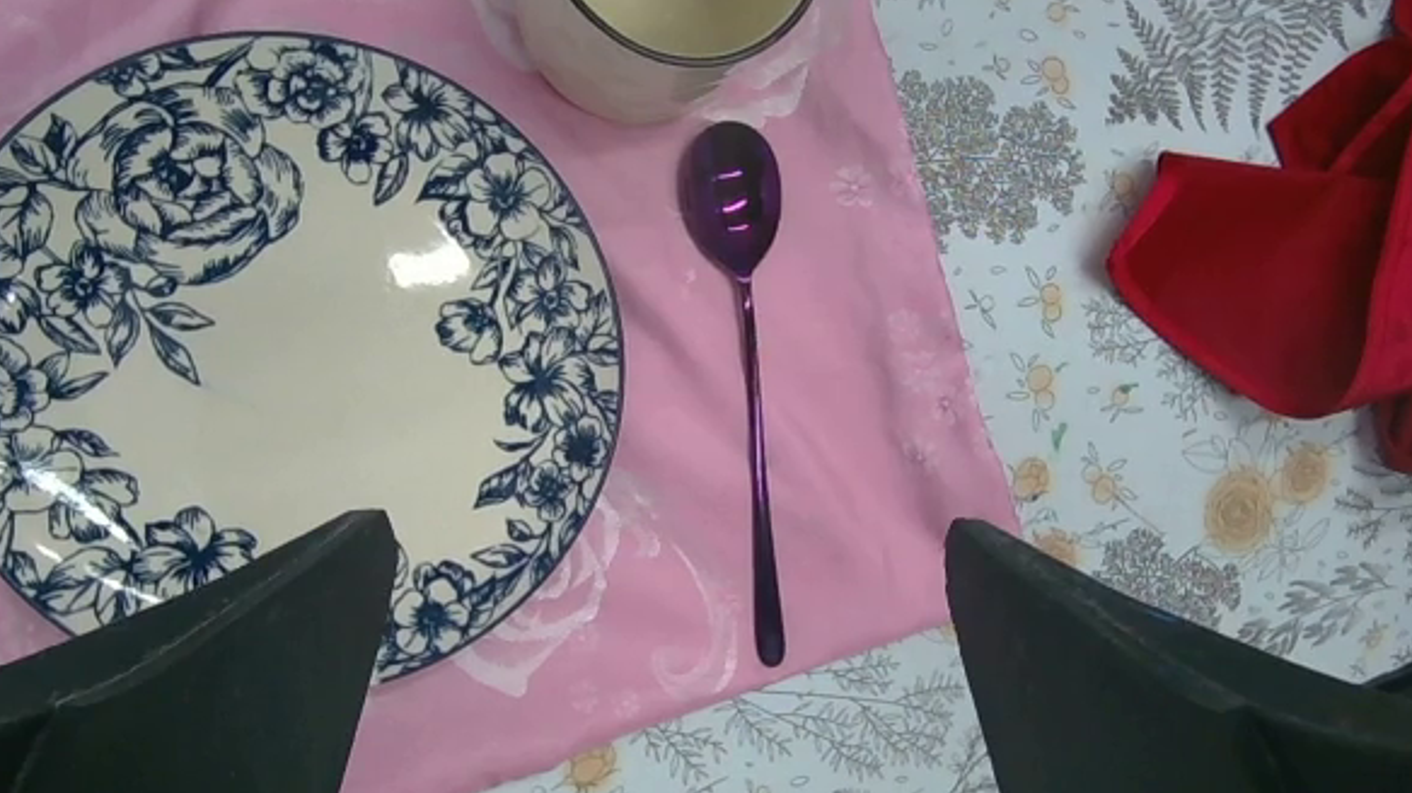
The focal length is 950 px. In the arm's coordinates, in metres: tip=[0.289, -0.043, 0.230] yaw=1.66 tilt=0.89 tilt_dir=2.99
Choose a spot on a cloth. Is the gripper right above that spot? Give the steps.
Cloth: pixel (1340, 317)
Where the gripper would land: (519, 461)
Gap right in the image ≈ 0.365 m
Gap up in the image ≈ 0.059 m
Image right, in the arm's axes = (cos(yaw), sin(yaw)) = (cos(1.66), sin(1.66)) = (-0.089, 0.996)
Image up, in the arm's axes = (-sin(yaw), cos(yaw)) = (-0.996, -0.089)
Move = gap right × image right + gap up × image up = 0.365 × (-0.089, 0.996) + 0.059 × (-0.996, -0.089) = (-0.091, 0.358) m
New position = tip + move = (0.289, -0.043) + (-0.091, 0.358) = (0.198, 0.315) m
Length of the move = √((-0.091)² + 0.358²) = 0.369 m
Lined up (within 0.02 m)? 0.369 ≥ 0.02, so no
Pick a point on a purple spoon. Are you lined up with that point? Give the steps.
Purple spoon: pixel (728, 177)
Where the gripper would land: (519, 461)
Gap right in the image ≈ 0.077 m
Gap up in the image ≈ 0.104 m
Image right, in the arm's axes = (cos(yaw), sin(yaw)) = (cos(1.66), sin(1.66)) = (-0.089, 0.996)
Image up, in the arm's axes = (-sin(yaw), cos(yaw)) = (-0.996, -0.089)
Move = gap right × image right + gap up × image up = 0.077 × (-0.089, 0.996) + 0.104 × (-0.996, -0.089) = (-0.110, 0.067) m
New position = tip + move = (0.289, -0.043) + (-0.110, 0.067) = (0.179, 0.024) m
Length of the move = √((-0.110)² + 0.067²) = 0.129 m
Lined up (within 0.02 m)? 0.129 ≥ 0.02, so no
